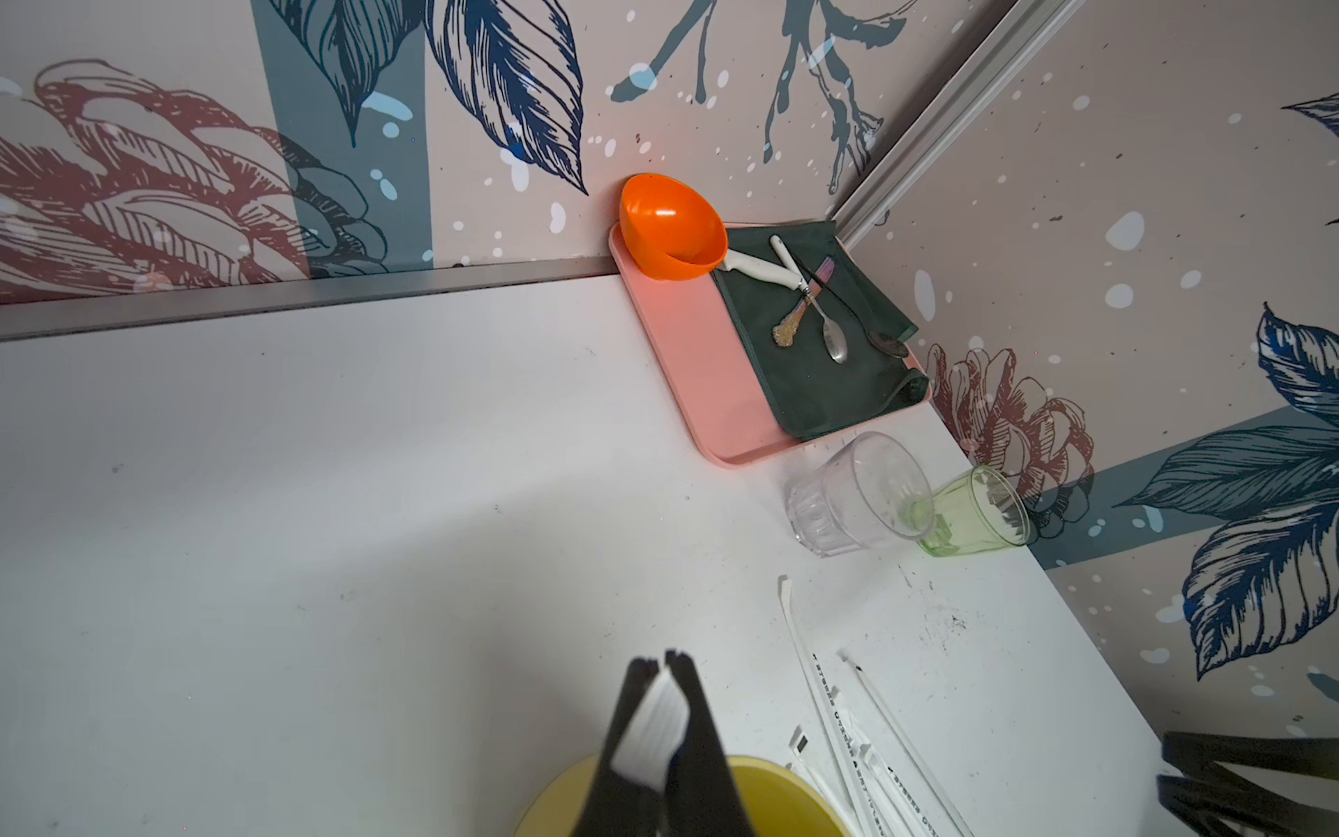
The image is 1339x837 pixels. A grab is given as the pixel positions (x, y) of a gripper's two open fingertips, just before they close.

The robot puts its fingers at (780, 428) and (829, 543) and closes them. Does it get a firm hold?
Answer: No

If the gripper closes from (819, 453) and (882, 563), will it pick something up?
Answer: Yes

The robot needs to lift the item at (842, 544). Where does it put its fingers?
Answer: [[831, 447], [887, 557]]

